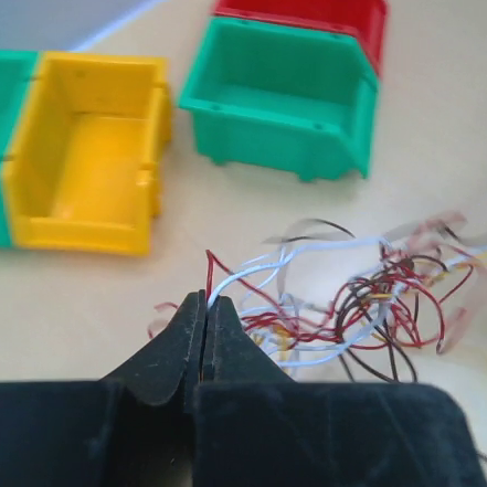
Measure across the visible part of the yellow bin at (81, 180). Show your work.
Actual size: about 18.0 cm
Edges: (79, 248), (92, 56)
Apparent size = sqrt((92 - 79)^2 + (248 - 56)^2) = 192 px
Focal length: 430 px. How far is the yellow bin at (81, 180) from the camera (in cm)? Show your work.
Depth = focal length * actual size / apparent size = 430 * 18.0 / 192 = 40.3 cm
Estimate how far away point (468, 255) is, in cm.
39.1
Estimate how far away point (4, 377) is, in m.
0.359
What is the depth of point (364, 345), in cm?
36.4
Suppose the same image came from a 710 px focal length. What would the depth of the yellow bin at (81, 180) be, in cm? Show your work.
Depth = focal length * actual size / apparent size = 710 * 18.0 / 192 = 66.6 cm
